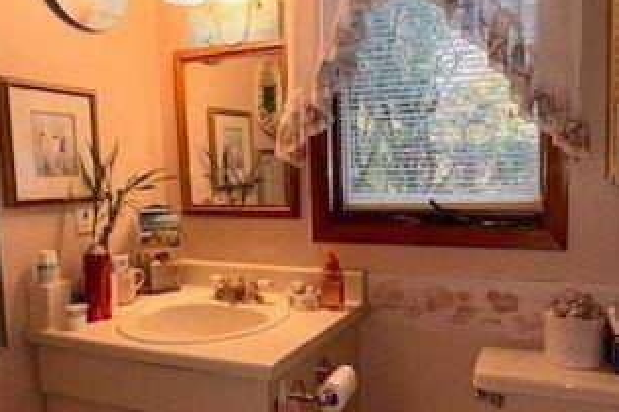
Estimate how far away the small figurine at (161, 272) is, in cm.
194.0
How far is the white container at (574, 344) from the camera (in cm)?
143.8
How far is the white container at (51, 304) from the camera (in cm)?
158.1
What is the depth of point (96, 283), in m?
1.66
